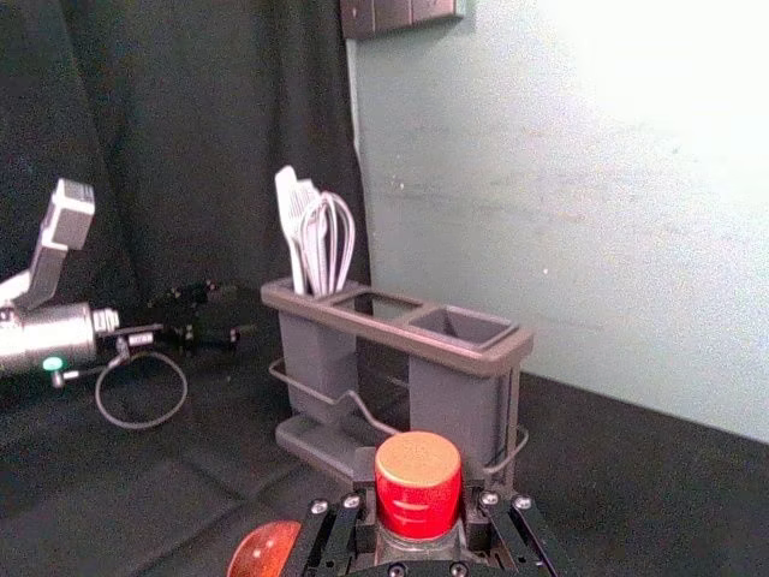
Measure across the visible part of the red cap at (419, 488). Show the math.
True size ≈ 3.1 cm
Endpoints: (419, 432), (419, 540)
Size in the image = 540 - 432 = 108 px
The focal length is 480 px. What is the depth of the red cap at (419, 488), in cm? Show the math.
Distance from the camera = focal length × true size / size in the image = 480 × 3.1 / 108 = 13.8 cm
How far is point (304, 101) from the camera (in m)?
0.968
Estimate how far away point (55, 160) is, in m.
0.742
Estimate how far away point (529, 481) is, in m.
0.410
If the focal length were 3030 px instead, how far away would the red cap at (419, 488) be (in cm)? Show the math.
Distance from the camera = focal length × true size / size in the image = 3030 × 3.1 / 108 = 87.0 cm
